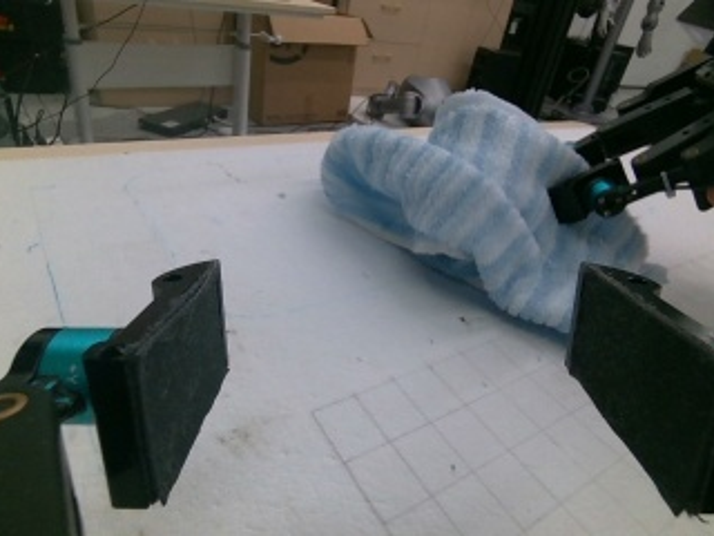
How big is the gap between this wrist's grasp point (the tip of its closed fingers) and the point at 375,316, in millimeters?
125

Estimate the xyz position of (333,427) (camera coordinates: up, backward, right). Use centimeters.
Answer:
(-5.9, -17.8, -0.9)

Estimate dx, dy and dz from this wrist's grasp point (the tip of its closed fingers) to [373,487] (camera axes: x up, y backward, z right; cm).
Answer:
(-6.5, -4.7, -0.3)

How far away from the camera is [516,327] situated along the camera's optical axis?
250 mm

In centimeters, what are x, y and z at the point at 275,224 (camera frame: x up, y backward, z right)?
(2.7, -29.7, -5.0)

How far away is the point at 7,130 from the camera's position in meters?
1.32

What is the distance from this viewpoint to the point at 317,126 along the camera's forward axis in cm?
247.0

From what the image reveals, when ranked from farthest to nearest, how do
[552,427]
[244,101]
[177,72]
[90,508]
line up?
1. [244,101]
2. [177,72]
3. [552,427]
4. [90,508]

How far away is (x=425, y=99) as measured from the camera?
99.62 inches

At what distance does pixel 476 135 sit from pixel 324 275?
11.2 centimetres

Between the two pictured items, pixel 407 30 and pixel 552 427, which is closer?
pixel 552 427

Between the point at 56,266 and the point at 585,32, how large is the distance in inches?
150.91

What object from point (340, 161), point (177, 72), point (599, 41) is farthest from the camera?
point (599, 41)

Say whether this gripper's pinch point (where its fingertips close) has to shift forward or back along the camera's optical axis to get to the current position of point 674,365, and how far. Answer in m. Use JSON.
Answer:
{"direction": "back", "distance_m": 0.042}

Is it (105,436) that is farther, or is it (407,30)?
(407,30)

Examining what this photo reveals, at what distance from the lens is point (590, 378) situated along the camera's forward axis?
9.6cm

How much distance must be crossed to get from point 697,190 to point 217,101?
229.5cm

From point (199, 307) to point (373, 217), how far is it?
0.22m

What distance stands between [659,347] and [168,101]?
2.54m

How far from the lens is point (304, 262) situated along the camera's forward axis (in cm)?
26.7

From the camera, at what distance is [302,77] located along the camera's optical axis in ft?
7.77

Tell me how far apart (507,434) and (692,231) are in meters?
0.33

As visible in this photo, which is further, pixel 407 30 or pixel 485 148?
pixel 407 30

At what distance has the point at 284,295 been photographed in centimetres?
23.9

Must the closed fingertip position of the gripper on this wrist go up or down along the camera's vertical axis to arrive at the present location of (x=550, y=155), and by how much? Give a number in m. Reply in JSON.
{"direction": "up", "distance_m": 0.068}

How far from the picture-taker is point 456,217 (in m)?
0.24

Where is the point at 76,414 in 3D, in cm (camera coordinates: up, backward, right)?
(-2.2, -7.0, -4.1)
